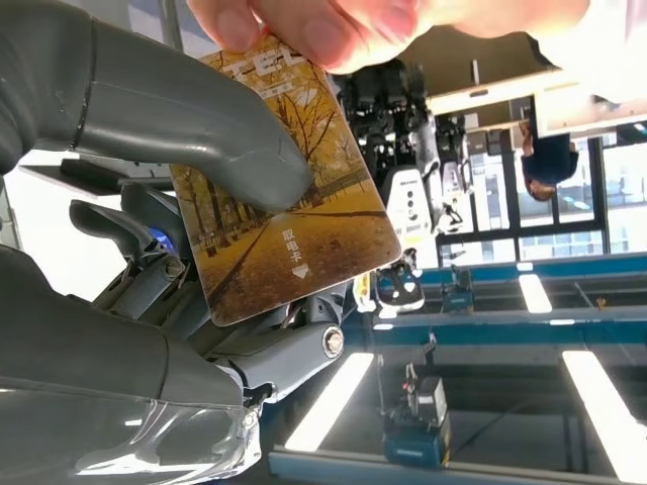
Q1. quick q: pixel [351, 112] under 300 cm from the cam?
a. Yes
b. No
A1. a

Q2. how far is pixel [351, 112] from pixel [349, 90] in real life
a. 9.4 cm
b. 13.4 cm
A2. a

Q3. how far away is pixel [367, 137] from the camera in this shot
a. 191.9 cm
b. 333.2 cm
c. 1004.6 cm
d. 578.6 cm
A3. a

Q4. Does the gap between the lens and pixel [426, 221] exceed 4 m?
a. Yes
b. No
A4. b

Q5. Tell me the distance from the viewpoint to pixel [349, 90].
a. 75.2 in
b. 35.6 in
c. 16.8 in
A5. a

